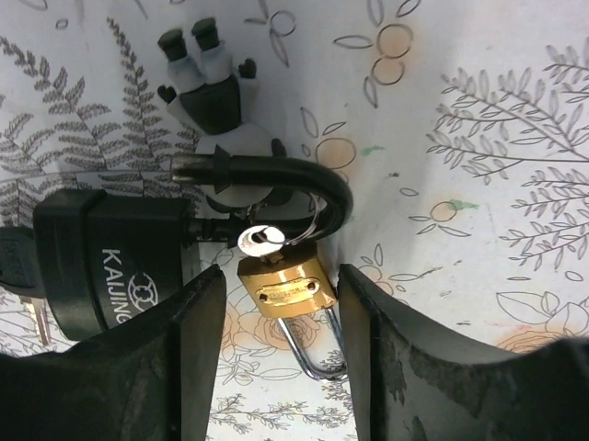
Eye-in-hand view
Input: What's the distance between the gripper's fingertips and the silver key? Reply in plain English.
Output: Something like 2.3 centimeters.
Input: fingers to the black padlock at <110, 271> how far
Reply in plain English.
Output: I'd put it at 5.9 centimeters.
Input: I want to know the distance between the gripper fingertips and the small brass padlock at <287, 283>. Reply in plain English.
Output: I'd put it at 0.9 centimeters.
